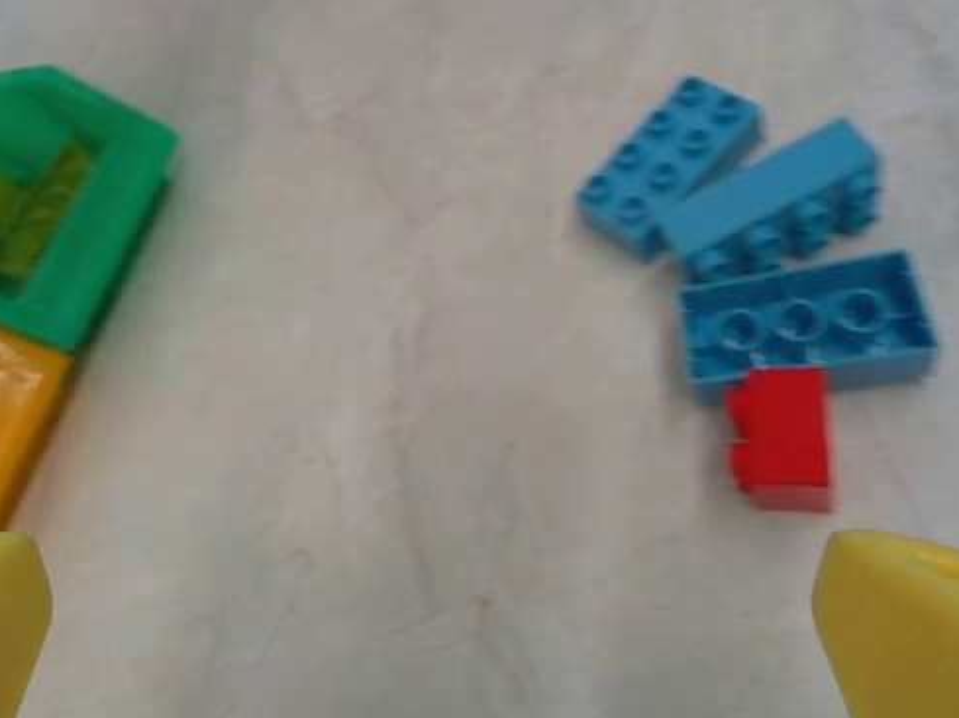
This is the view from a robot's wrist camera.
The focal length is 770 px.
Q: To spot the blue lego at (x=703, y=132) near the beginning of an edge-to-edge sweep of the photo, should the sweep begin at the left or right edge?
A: right
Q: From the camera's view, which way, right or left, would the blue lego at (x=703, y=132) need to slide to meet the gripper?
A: left
